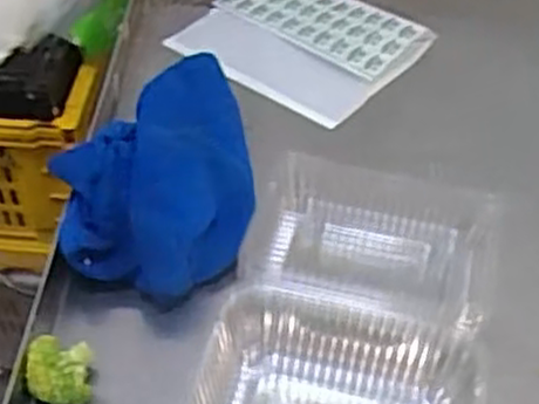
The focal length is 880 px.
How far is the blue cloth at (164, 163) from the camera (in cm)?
72.3
